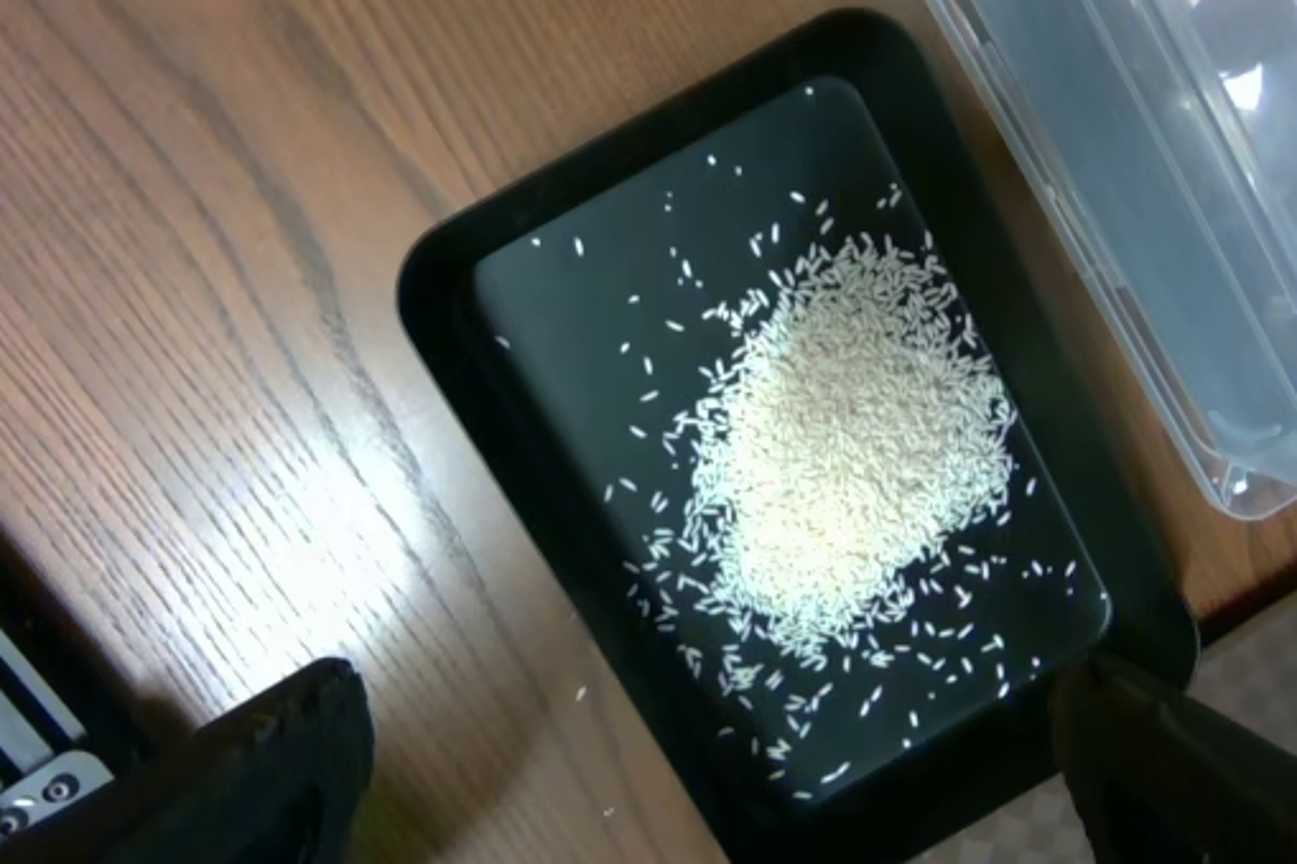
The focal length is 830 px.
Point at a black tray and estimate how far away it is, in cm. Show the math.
Position in the image: (821, 115)
Edge pixels: (627, 126), (997, 804)
Span in the image = sqrt((997 - 627)^2 + (804 - 126)^2) = 772 px
Physical span ≈ 29.0 cm
Distance from the camera = focal length * physical span / span in the image = 830 * 29.0 / 772 = 31.2 cm
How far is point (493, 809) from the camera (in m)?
0.321
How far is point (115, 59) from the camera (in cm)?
27.9
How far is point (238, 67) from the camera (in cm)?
28.2
